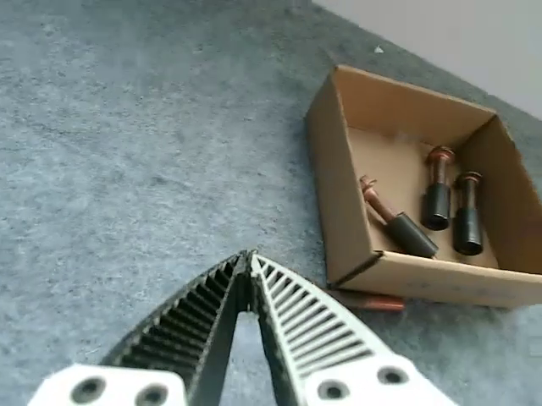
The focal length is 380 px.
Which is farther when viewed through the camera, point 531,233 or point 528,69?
point 528,69

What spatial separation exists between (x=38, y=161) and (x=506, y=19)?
435 millimetres

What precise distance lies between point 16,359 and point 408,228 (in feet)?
0.741

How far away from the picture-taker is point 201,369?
83 millimetres

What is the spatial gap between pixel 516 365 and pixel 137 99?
305 millimetres

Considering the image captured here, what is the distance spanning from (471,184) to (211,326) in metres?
0.280

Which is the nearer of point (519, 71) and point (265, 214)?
point (265, 214)

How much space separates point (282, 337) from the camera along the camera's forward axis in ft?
0.302

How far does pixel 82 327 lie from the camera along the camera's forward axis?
17.5 centimetres

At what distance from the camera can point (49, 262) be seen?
186mm

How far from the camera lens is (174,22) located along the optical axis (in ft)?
1.050

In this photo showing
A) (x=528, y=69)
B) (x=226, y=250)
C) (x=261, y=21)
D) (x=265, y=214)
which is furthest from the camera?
(x=528, y=69)

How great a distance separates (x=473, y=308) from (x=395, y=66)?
26.0cm

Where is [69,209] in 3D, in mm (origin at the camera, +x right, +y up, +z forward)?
(-107, -3, 204)

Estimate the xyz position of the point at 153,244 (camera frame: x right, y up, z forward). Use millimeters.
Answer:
(-64, -22, 208)

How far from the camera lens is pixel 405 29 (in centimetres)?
41.6

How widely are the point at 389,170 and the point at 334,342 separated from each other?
238mm

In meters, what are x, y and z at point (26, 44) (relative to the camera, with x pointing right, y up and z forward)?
(-0.163, 0.107, 0.255)

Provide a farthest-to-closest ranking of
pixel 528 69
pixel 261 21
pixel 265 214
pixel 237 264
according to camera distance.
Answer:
pixel 528 69 → pixel 261 21 → pixel 265 214 → pixel 237 264

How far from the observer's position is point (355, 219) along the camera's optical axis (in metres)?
0.211

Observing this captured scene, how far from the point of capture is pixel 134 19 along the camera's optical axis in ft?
1.001

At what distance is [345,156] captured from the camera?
0.233m

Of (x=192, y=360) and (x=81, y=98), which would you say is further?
(x=81, y=98)
